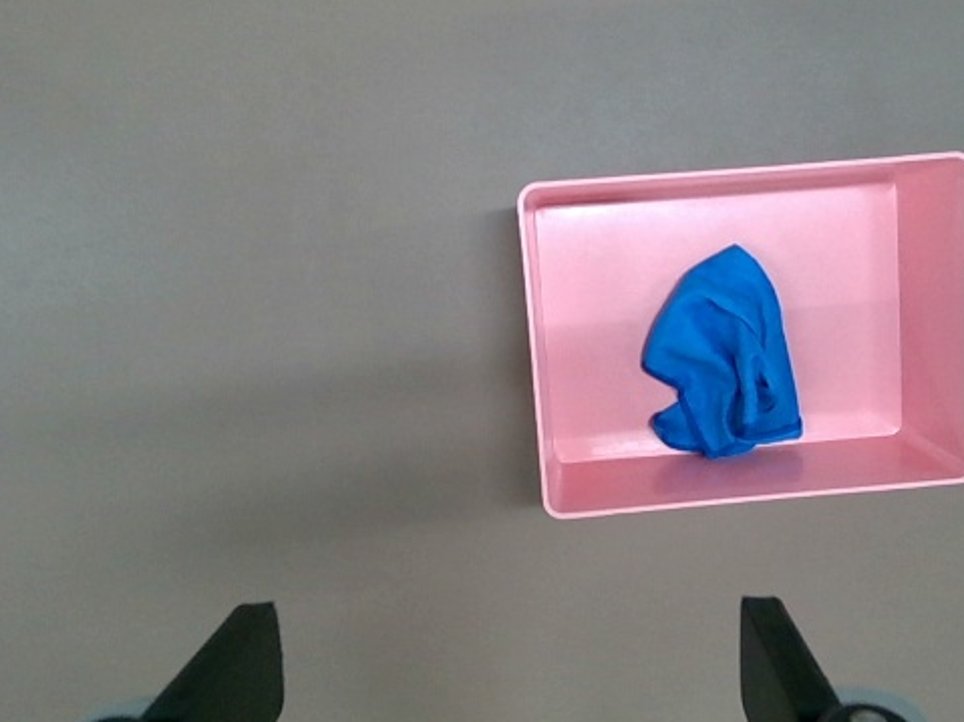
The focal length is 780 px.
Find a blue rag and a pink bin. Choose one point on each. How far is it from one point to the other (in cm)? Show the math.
Blue rag: at (715, 342), depth ≈ 62.1 cm
Pink bin: at (864, 242), depth ≈ 64.5 cm
Offset in the image plane ≈ 15.3 cm
Depth offset = 64.5 - 62.1 = 2.4 cm
Total distance = √(offset in the image plane² + depth offset²) = √(15.3² + 2.4²) = 15.5 cm
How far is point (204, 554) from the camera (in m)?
0.665
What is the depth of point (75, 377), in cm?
64.1
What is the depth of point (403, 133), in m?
0.622
